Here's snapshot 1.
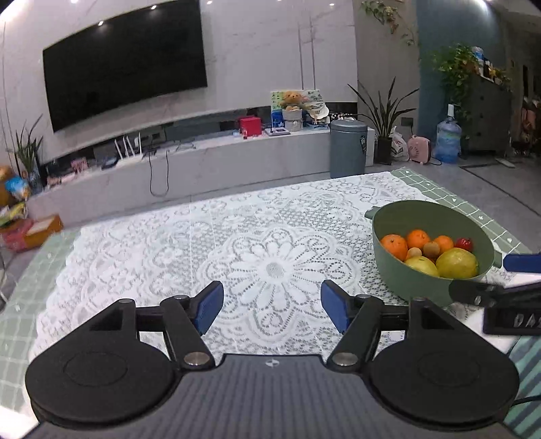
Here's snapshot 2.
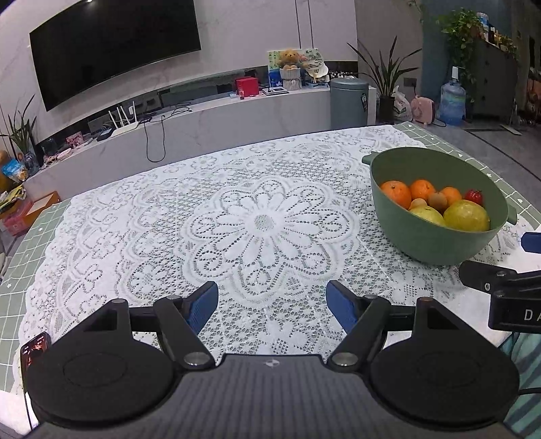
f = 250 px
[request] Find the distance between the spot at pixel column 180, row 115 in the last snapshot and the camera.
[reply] 4.6 ft
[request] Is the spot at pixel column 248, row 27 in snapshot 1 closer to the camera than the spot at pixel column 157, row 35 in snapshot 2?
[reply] no
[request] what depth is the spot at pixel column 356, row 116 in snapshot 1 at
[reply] 6.4 ft
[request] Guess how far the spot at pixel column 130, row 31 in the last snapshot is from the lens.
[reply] 3.4 ft
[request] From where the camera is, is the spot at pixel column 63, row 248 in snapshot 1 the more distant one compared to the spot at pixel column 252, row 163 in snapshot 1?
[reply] no
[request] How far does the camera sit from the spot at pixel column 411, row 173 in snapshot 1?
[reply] 2.3 ft
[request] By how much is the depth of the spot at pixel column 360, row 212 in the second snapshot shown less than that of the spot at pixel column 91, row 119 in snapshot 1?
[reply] 3.3 ft
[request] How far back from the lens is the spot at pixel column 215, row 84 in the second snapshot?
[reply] 5.2 ft
